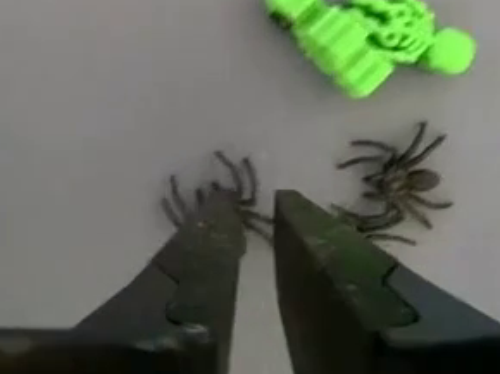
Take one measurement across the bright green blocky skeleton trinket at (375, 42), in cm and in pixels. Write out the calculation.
Physical span ≈ 4.7 cm
Edges: (290, 30), (473, 57)
Span in pixels = sqrt((473 - 290)^2 + (57 - 30)^2) = 185 px
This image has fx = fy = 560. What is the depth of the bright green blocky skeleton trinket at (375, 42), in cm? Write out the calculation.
Depth = focal length * physical span / span in pixels = 560 * 4.7 / 185 = 14.2 cm
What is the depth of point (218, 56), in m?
0.139
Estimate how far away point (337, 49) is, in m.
0.131
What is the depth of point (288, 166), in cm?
14.4
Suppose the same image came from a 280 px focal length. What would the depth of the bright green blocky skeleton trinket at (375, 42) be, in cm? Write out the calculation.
Depth = focal length * physical span / span in pixels = 280 * 4.7 / 185 = 7.1 cm
